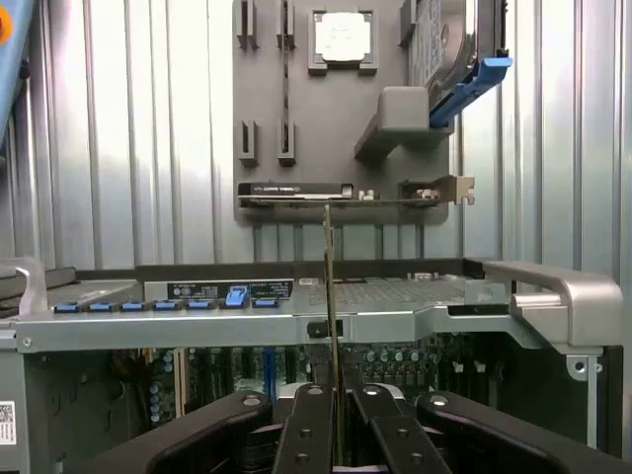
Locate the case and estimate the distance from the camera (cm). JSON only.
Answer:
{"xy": [296, 314], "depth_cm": 21.8}

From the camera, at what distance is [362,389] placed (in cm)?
11.4

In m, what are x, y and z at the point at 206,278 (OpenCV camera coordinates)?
(-0.102, 0.035, 0.367)

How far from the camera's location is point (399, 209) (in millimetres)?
381

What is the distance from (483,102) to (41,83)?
1.424 ft

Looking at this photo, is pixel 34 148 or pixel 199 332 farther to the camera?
pixel 34 148

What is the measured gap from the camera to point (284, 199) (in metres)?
0.300

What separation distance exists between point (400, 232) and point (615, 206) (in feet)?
0.712

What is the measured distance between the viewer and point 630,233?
38.4cm

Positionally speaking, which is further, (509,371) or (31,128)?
(31,128)

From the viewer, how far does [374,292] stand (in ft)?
0.926

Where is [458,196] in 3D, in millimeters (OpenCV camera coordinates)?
(95, -30, 256)

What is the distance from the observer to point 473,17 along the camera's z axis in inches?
8.90

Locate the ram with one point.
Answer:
(330,286)

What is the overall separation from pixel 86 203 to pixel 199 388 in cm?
21.2

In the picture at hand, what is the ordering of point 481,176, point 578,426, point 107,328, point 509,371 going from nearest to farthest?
point 107,328
point 578,426
point 509,371
point 481,176

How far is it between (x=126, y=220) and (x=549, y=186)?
420mm

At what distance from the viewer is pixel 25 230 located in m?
0.380

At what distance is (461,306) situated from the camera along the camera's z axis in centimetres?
23.2
